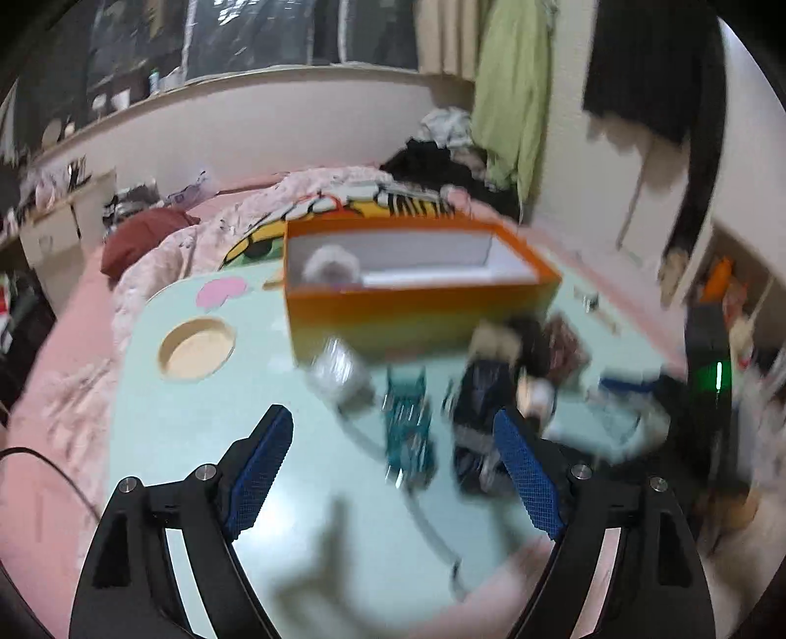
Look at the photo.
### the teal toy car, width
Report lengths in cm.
2.7

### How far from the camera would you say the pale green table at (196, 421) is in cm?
17.2

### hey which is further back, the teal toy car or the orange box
orange box

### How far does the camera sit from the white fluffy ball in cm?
28.0

